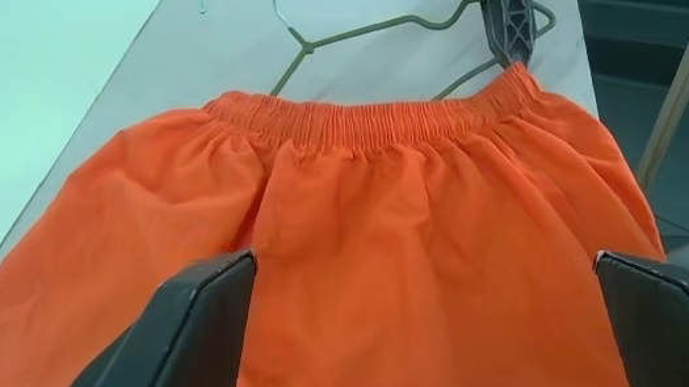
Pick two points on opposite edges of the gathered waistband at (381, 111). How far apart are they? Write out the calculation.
Real span ~ 19.7 cm
Opposite edges: (236, 126), (536, 97)
Span in pixels = sqrt((536 - 236)**2 + (126 - 97)**2) = 301 px
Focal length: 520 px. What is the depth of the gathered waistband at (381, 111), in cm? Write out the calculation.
Distance = focal length * real span / span in pixels = 520 * 19.7 / 301 = 34.0 cm
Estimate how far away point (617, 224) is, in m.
0.27
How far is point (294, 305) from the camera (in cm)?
28.0
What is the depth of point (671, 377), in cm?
8.0
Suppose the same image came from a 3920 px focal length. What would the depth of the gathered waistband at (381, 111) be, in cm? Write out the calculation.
Distance = focal length * real span / span in pixels = 3920 * 19.7 / 301 = 256.6 cm
